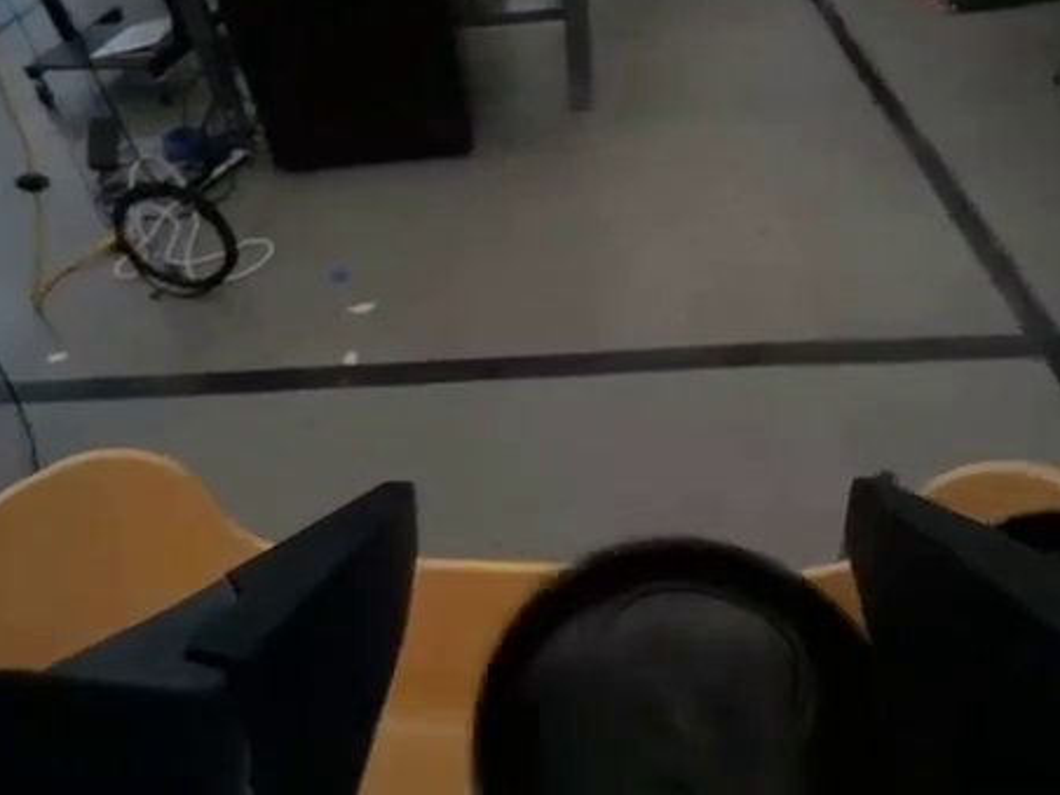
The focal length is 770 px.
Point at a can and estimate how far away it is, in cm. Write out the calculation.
Pixel: (646, 678)
Edges: (488, 666), (868, 666)
Span in the image = 868 − 488 = 380 px
Real span ≈ 5.0 cm
Distance from the camera = focal length × real span / span in the image = 770 × 5.0 / 380 = 10.1 cm
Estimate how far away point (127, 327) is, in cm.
186.5
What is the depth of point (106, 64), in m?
2.750
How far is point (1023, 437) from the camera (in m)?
1.387
